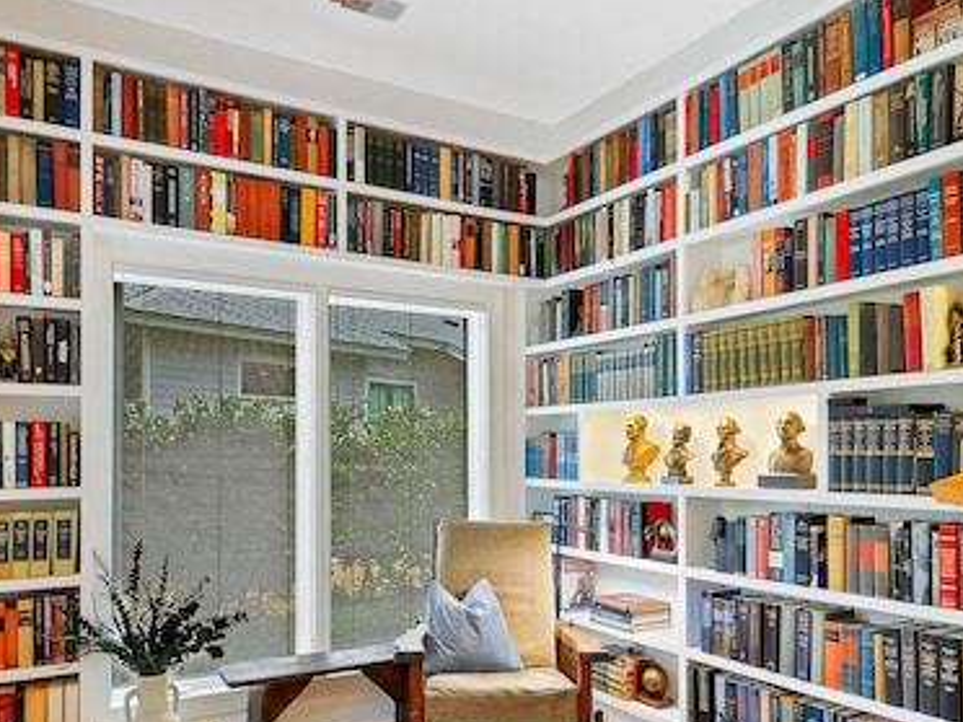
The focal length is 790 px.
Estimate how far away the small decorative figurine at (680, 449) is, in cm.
334.0
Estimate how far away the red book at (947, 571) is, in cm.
229.9
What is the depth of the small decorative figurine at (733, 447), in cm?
315.0
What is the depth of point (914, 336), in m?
2.43
